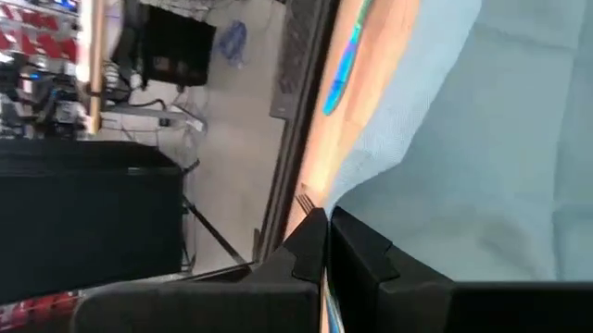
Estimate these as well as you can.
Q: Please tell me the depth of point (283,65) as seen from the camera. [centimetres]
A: About 80.6 centimetres.
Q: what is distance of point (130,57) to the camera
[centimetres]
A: About 224.8 centimetres.
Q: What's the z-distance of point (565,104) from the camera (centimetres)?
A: About 22.3 centimetres.
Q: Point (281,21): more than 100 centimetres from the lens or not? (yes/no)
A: Yes.
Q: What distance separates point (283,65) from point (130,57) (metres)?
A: About 1.983 metres.
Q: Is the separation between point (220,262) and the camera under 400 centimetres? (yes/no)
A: Yes.
